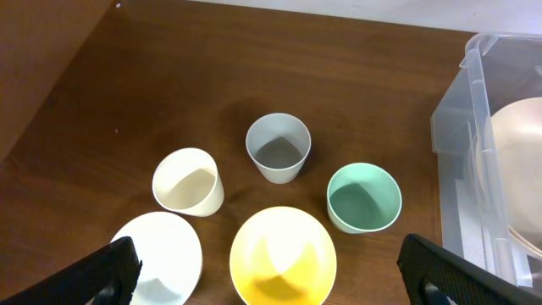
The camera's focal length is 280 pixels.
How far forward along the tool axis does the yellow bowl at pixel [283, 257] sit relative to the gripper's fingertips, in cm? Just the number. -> 18.7
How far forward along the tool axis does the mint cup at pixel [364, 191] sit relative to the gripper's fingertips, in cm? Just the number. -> 23.5
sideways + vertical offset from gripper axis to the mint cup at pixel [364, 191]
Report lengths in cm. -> right by 12.3 and down by 13.4
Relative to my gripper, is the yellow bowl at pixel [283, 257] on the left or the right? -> right
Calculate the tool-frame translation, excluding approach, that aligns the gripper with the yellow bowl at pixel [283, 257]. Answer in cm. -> right by 1.5 and down by 20.3
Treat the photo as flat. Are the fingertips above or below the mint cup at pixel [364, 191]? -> below
